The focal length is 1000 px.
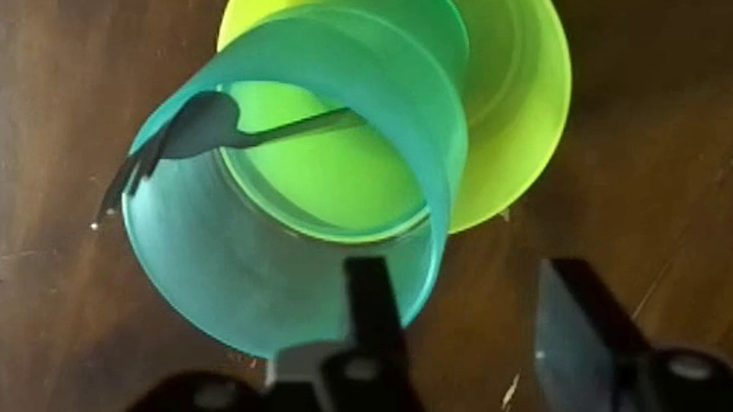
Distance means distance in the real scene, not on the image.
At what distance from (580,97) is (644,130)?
0.027 meters

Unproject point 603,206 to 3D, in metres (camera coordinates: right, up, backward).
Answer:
(0.093, 0.000, -0.405)

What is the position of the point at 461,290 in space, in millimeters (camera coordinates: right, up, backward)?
(40, -37, -438)

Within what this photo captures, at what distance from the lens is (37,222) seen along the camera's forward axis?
1.536 ft

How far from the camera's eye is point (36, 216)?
466 mm

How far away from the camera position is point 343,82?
0.264 meters

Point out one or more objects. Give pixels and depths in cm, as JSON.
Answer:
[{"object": "dark fork", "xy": [198, 125], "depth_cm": 28.4}, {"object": "yellow-green bowl", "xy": [523, 80], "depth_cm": 35.3}]

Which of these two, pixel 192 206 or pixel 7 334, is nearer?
pixel 192 206

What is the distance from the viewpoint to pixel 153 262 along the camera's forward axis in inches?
11.60

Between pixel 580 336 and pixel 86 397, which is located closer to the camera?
pixel 580 336

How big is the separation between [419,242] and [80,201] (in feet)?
0.726

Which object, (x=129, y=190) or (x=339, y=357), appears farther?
(x=129, y=190)

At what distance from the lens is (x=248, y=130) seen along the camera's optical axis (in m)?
0.307

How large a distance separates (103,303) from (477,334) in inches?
7.15

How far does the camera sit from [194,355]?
0.489m

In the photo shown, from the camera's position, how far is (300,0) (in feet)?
1.173

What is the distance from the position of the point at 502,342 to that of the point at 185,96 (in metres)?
0.222

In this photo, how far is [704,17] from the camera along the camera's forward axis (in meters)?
0.362
